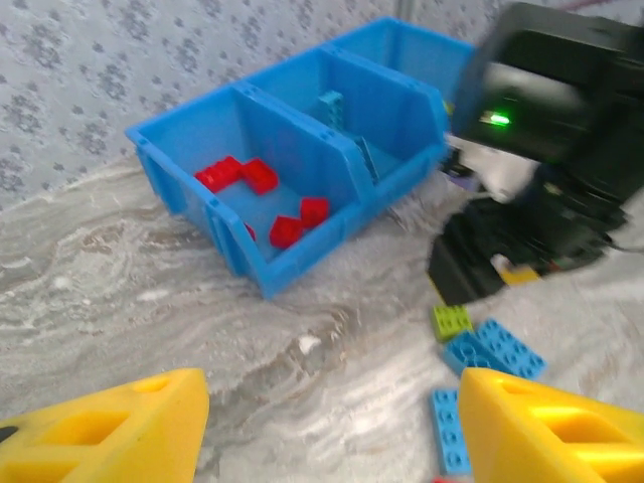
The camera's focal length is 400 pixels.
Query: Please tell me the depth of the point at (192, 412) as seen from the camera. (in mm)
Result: Approximately 85 millimeters
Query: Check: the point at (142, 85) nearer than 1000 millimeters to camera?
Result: Yes
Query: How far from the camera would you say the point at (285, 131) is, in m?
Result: Approximately 0.46 meters
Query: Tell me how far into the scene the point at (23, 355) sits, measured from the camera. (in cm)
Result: Approximately 38 centimeters
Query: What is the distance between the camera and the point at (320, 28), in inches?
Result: Approximately 29 inches
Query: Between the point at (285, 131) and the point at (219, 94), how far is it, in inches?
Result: Approximately 4 inches
